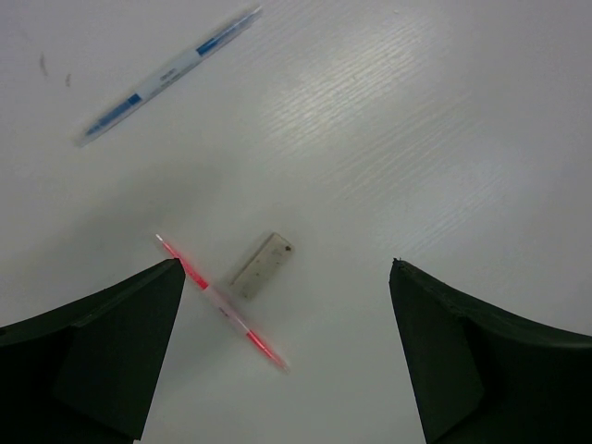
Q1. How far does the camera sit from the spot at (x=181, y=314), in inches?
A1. about 10.9 in

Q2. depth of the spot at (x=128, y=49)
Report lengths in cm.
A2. about 23.9 cm

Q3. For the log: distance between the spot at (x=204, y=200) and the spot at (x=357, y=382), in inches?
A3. about 7.9 in

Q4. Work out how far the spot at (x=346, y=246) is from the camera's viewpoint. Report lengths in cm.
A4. about 28.8 cm

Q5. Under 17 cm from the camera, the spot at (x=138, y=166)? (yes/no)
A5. no

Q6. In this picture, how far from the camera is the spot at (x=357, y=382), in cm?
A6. about 31.3 cm

